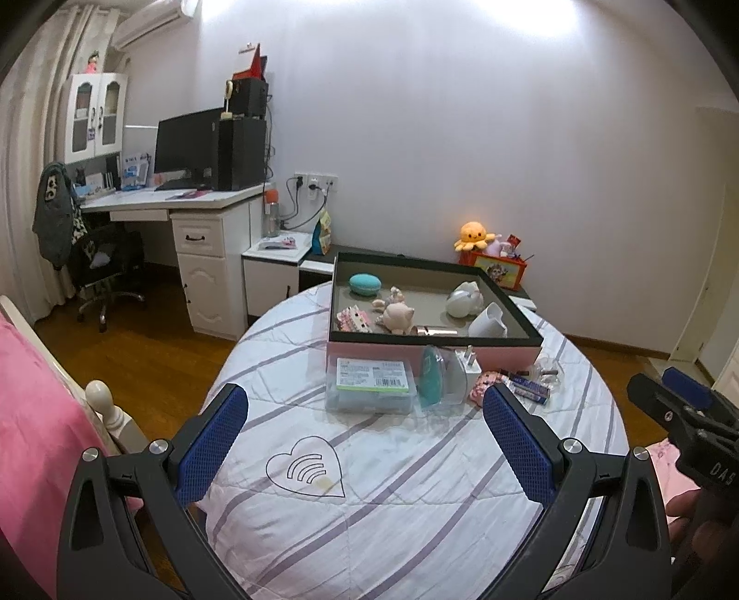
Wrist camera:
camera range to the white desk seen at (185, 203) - 39 inches
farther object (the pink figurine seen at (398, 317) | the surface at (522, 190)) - the surface at (522, 190)
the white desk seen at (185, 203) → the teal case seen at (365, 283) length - 40 inches
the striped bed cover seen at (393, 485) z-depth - 8 inches
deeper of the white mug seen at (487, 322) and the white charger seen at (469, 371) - the white mug
